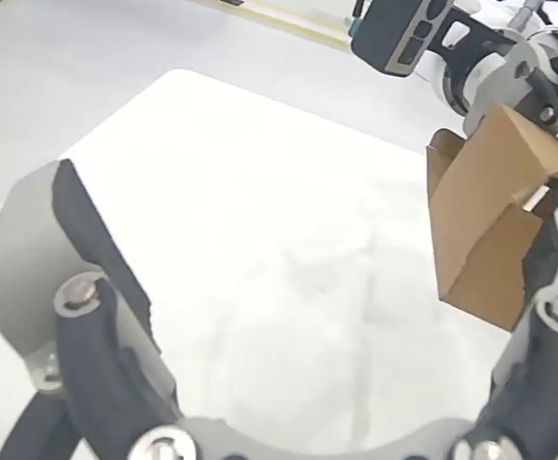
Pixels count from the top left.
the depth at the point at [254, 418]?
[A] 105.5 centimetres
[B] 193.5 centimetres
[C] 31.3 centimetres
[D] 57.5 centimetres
C
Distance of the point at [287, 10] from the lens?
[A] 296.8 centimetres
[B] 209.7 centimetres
A
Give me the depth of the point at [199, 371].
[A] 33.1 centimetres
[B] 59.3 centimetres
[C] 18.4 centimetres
A
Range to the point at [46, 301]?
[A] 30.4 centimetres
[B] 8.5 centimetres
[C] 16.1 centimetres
B
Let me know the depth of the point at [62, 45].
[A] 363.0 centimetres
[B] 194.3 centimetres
B
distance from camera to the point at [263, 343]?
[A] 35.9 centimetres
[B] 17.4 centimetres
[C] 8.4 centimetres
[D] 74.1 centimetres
A
